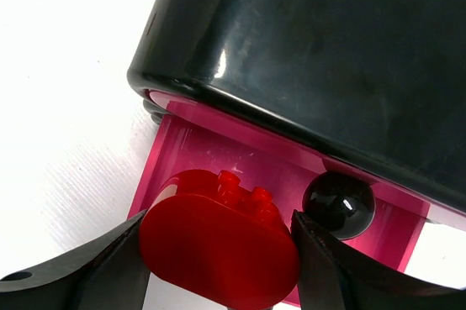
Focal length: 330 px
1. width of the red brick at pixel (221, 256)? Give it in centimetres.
about 5.8cm
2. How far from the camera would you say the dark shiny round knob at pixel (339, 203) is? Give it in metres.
about 0.136m
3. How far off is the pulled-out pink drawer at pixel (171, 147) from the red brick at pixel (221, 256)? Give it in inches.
about 3.6in
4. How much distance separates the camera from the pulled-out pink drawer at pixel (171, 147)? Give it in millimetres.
about 190mm
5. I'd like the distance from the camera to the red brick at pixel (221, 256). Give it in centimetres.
about 11.9cm
